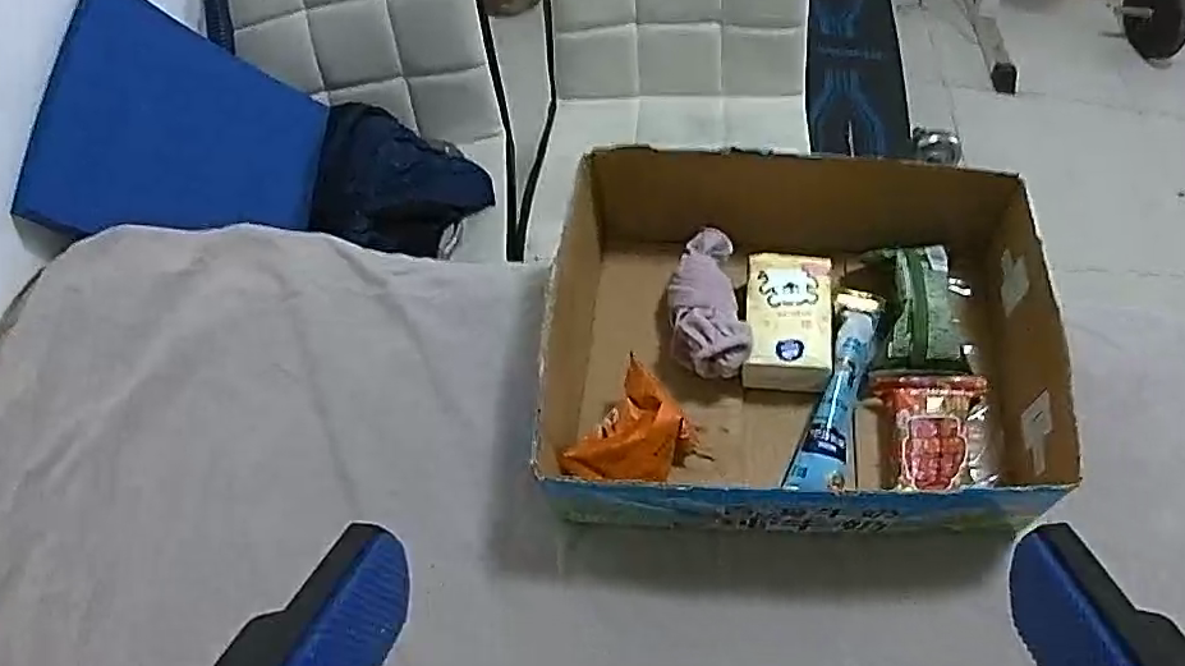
[request] If the image were displayed upside down on a monitor, which of the green packet seen at (x=912, y=301) or the red packet seen at (x=931, y=435) would a viewer see further up the screen?
[reply] The red packet.
[request] Pulling the cream carton seen at (x=790, y=320) to centre it in the picture: is the trailing edge its right or left side?
[reply] Right.
[request] Approaching the red packet seen at (x=931, y=435) to sweep it apart from the lilac sock seen at (x=707, y=307): come at it from the right or left, in camera terms?
[reply] Left.
[request] If the blue tube were nudged slightly to the left from the camera's view, would the blue tube and the orange packet seen at (x=630, y=428) end up further apart or closer together?
[reply] Closer together.
[request] Would a gripper entering from the right border of the photo reach the blue tube sooner than one entering from the left border?
[reply] Yes.
[request] To centre the green packet seen at (x=912, y=301) by trimming the frame, which side should I trim, left or right?
[reply] Left.
